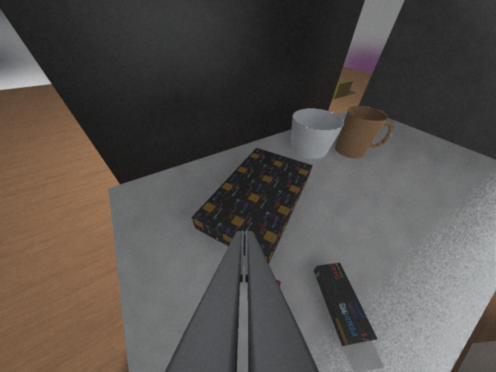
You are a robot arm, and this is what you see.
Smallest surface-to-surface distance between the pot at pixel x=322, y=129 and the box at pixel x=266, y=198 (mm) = 68
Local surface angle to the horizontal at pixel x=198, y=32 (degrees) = 90
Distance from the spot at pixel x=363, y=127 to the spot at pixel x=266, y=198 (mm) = 316
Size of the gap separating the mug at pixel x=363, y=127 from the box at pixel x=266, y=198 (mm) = 150
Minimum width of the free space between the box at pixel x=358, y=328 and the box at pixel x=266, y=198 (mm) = 67
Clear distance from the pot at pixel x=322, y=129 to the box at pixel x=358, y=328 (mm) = 293
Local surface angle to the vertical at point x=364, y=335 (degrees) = 90
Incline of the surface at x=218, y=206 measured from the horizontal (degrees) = 0
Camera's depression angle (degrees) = 45
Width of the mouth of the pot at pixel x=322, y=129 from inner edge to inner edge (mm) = 127
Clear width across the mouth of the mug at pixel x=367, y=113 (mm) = 87
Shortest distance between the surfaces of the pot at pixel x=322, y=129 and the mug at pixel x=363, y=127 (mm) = 9
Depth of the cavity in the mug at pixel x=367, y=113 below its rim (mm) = 109
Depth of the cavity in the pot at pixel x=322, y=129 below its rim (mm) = 89
